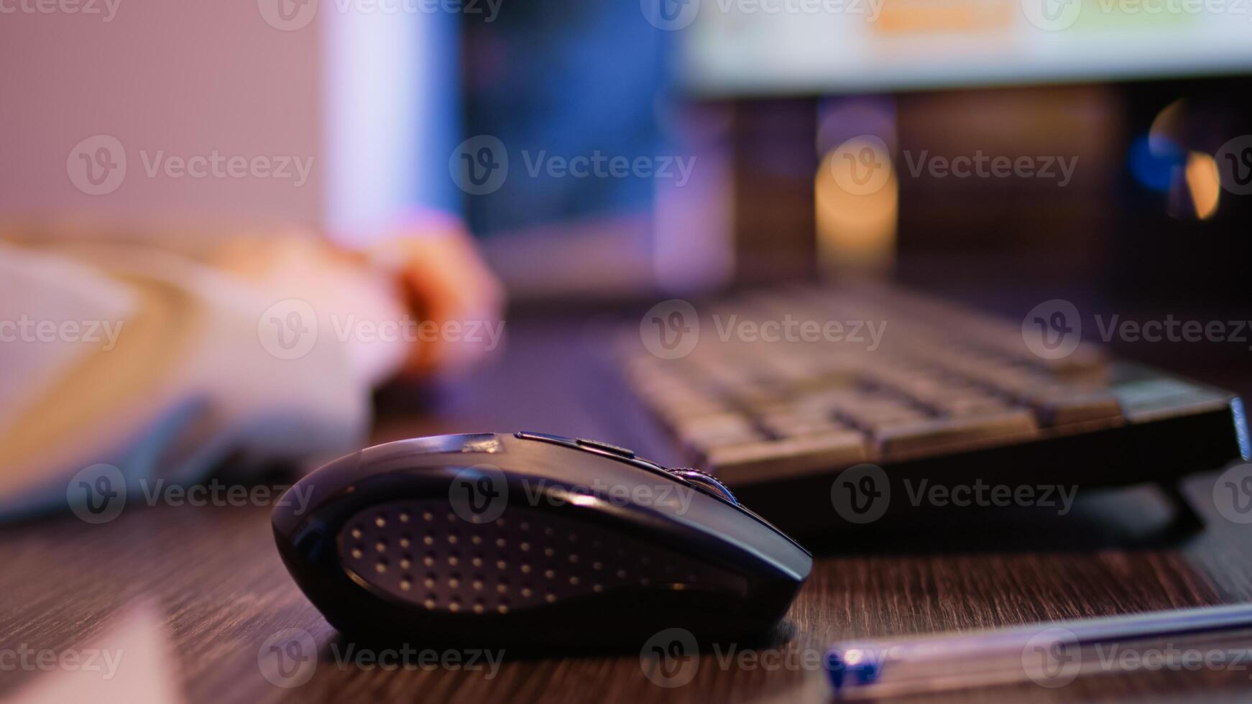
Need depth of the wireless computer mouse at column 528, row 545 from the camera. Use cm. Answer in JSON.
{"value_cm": 27.7}

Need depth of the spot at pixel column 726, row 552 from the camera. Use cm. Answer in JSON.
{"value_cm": 27.7}

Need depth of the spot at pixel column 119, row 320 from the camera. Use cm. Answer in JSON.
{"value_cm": 35.8}

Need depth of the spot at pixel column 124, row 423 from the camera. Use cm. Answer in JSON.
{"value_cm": 34.6}

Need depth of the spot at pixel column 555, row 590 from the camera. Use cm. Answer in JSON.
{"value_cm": 27.7}

